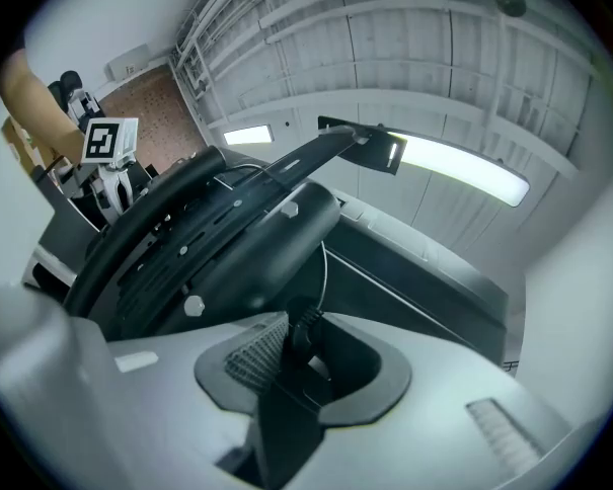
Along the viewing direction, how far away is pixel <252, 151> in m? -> ~2.304 meters.
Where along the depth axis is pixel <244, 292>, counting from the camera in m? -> ~0.090 meters.
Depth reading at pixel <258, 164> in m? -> ~0.433 meters.
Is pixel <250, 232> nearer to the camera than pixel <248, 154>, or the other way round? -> Pixel <250, 232>.
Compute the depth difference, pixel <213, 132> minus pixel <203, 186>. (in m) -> ~2.189 meters.
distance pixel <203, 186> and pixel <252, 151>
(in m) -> ~2.702 meters.
